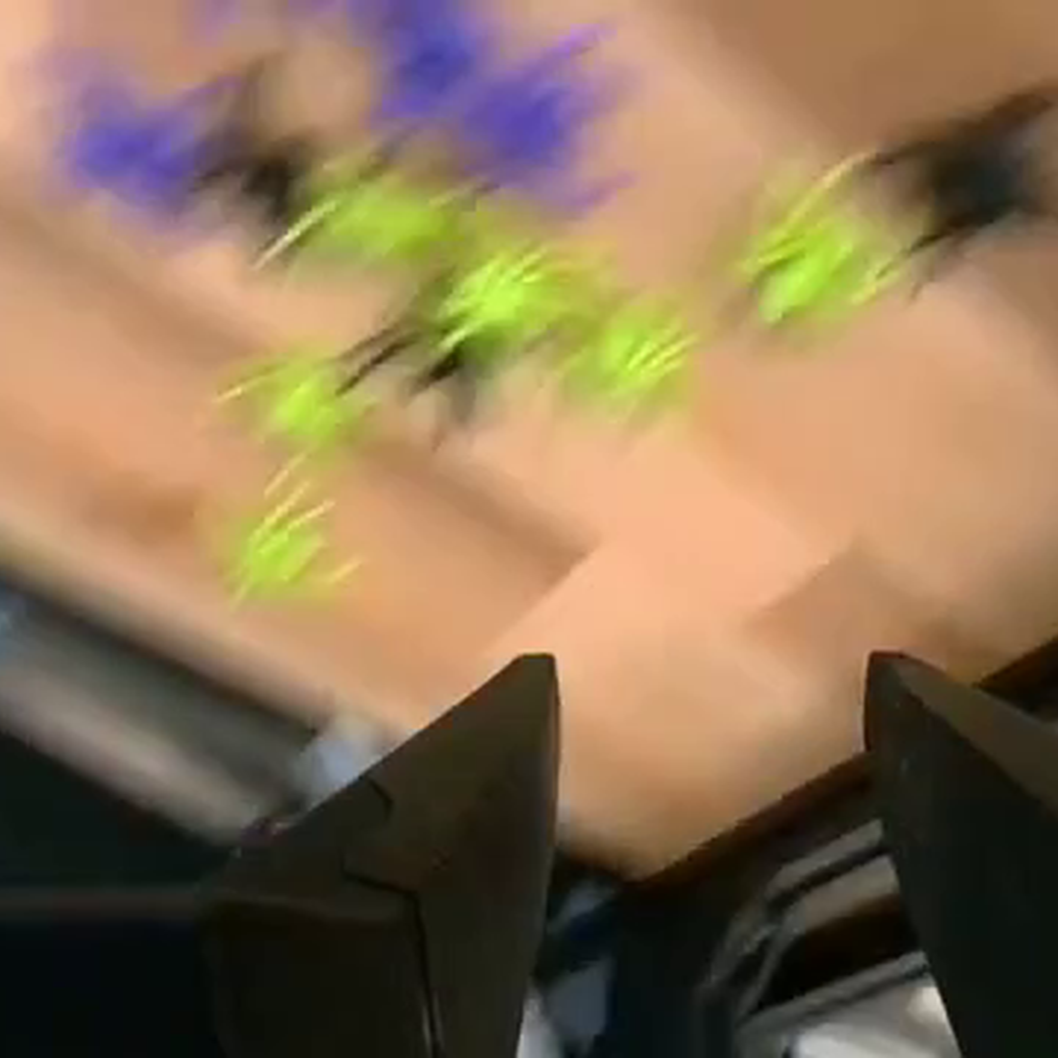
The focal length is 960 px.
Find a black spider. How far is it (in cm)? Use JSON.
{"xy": [974, 171], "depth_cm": 13.9}
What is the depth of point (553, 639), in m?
0.217
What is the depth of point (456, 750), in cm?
7.9
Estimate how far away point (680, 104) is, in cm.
13.8
